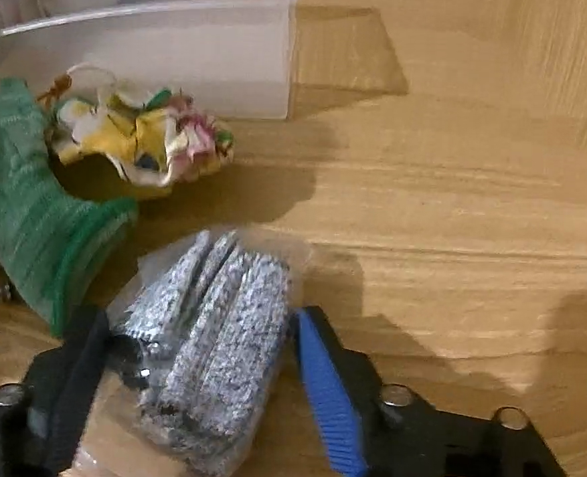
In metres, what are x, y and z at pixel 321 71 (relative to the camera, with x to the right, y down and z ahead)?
(0.023, -0.115, 0.272)

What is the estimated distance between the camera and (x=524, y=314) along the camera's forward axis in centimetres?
15.5

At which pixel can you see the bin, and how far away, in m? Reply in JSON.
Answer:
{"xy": [144, 40], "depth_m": 0.189}

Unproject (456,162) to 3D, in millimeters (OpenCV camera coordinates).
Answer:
(91, -40, 213)

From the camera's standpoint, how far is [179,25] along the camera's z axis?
18.2 cm

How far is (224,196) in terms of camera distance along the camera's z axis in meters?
0.20

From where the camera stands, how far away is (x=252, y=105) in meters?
0.22

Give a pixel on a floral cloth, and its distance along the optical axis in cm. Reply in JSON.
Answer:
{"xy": [144, 134], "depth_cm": 14.3}

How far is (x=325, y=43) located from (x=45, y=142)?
0.24 metres

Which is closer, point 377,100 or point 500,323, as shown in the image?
point 500,323

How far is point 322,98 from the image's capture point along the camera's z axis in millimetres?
249

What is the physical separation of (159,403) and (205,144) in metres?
0.10

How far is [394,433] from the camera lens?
7.4cm

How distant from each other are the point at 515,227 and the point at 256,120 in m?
0.15

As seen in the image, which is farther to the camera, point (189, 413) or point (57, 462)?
point (189, 413)

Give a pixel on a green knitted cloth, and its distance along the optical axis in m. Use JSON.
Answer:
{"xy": [11, 187], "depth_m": 0.132}

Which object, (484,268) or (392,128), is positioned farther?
(392,128)

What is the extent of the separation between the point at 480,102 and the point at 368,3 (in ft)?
0.61

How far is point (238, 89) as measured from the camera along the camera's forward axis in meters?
0.22

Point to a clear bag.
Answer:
[211, 308]

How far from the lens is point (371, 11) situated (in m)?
0.35
